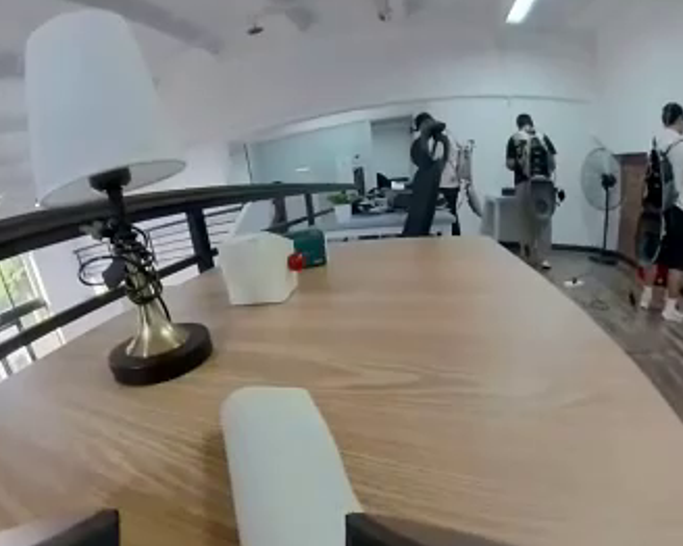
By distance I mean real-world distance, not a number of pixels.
* **the point at <98, 103> ↔ the point at <290, 392> distance:** 30.5 cm.
* **distance between the roll located at <286, 509> and the point at <7, 505>:** 22.1 cm.
* **extra camera distance the point at <203, 215> compared to the point at <142, 509>:** 94.3 cm.
* **far object the point at <309, 511> vs the point at <309, 240>:** The point at <309, 240>.
